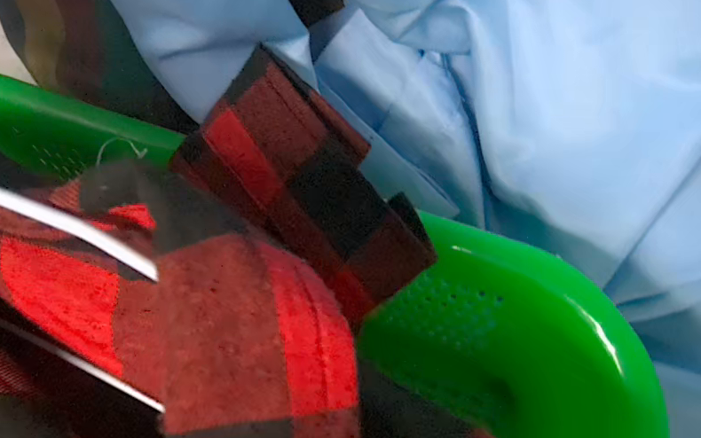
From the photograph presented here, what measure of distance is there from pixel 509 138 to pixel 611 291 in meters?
0.077

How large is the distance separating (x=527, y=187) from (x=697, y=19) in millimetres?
83

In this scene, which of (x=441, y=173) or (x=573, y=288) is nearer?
(x=573, y=288)

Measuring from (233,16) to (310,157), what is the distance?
52mm

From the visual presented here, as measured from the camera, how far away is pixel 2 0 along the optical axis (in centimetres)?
34.8

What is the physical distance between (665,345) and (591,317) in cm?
8.2

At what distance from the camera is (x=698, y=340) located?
255mm

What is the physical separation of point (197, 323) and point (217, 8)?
4.82 inches

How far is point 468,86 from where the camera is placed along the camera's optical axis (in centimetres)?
27.7

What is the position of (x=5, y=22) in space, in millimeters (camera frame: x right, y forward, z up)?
(-198, 353, 103)

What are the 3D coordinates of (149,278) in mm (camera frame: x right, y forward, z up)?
(-46, 135, -13)

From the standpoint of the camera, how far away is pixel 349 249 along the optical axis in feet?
0.738

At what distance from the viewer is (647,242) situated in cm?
25.6

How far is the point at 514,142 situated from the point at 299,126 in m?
0.095

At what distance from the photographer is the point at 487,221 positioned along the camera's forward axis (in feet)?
0.933

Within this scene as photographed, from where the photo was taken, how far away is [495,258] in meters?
0.218

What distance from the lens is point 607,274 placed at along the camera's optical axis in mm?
260

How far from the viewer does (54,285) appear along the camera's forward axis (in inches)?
5.81

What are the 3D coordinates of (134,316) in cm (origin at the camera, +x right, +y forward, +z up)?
(-5.2, 14.1, -2.3)
